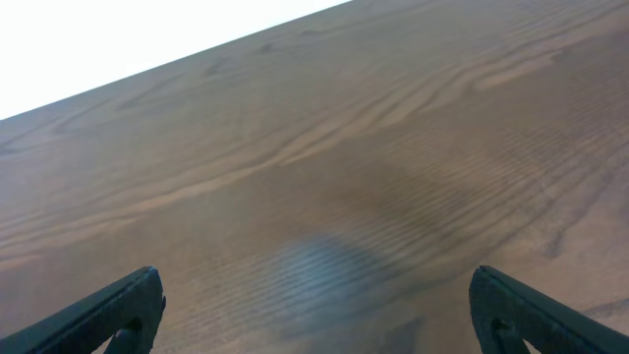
**Question:** Give the depth of pixel <588, 277> relative to the camera.
**Answer:** I'd say 199 mm.

**Question:** In terms of distance from the camera, by what margin does pixel <344, 60> exceed pixel <369, 151>?
**Answer:** About 126 mm further away.

**Question:** How far away from the viewer does pixel <359, 88> sit?
**Answer:** Its depth is about 385 mm.

**Question:** How far is pixel <559, 191> from me, looking through this camera?
**Answer:** It's 242 mm away.

**Question:** Based on this photo, what's the distance between pixel <588, 277> and pixel <359, 88>?
**Answer:** Estimated: 278 mm.

**Question:** Which has more distance from the camera: pixel <560, 259> or pixel <204, 261>?
**Answer:** Pixel <204, 261> is more distant.

